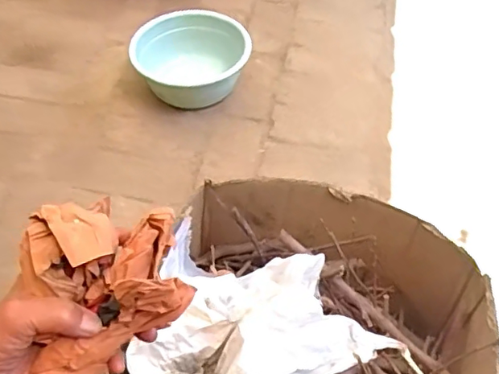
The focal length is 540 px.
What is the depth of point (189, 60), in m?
1.220
